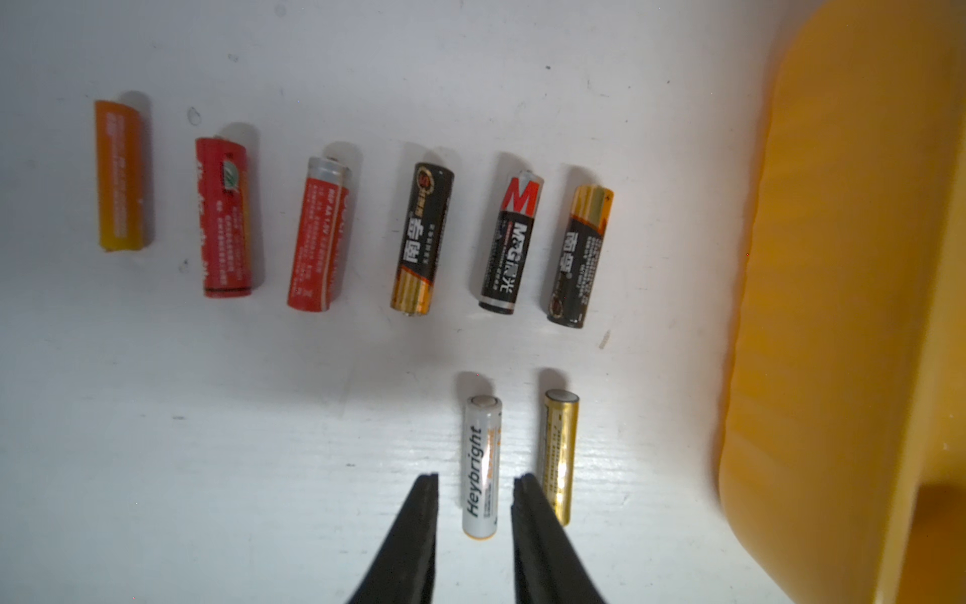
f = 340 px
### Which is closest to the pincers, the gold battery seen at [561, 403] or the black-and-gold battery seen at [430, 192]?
The gold battery.

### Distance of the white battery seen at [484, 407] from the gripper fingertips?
About 3.2 centimeters.

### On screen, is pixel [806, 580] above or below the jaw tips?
Below.

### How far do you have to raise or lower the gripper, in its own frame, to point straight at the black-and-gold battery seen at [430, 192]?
Up: 6.6 centimeters.

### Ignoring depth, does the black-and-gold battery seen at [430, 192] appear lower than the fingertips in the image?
No.

